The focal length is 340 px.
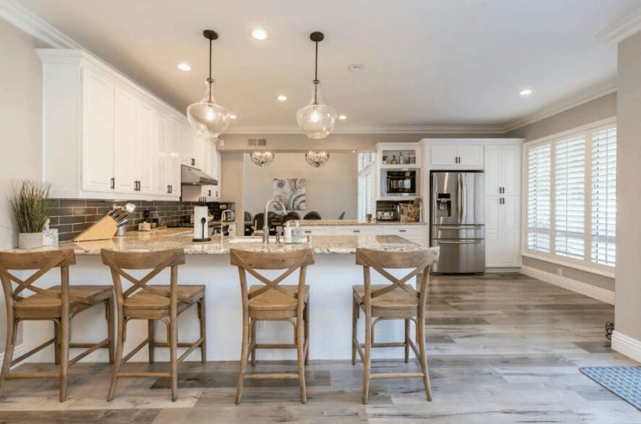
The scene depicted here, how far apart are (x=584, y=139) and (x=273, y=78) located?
4.06 meters

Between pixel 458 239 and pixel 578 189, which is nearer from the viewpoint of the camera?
pixel 578 189

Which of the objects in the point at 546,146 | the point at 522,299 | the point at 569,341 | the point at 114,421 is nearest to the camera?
the point at 114,421

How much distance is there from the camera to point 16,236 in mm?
2552

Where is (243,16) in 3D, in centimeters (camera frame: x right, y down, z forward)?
(-57, -146, 254)

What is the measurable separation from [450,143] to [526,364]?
407 cm

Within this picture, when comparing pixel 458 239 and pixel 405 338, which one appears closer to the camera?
pixel 405 338

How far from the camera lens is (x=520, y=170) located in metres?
5.85

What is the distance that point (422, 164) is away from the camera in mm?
6046

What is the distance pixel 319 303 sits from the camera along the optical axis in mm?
2714

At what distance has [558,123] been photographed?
4972 mm

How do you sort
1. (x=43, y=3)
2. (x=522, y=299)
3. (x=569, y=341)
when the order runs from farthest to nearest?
(x=522, y=299) → (x=569, y=341) → (x=43, y=3)

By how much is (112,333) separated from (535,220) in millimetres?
5832

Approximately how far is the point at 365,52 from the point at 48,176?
9.35 ft

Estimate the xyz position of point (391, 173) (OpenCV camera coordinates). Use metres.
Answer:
(1.29, -0.70, 6.24)

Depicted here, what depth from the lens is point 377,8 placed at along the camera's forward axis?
7.91ft

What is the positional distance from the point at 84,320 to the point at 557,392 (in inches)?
133

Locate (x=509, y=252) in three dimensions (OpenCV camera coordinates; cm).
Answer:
(324, 70, 591)

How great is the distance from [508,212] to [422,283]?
460 cm

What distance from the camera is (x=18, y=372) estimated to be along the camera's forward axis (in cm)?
230

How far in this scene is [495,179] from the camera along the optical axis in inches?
231

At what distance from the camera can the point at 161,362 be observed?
2.65m

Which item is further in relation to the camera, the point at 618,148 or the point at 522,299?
the point at 522,299
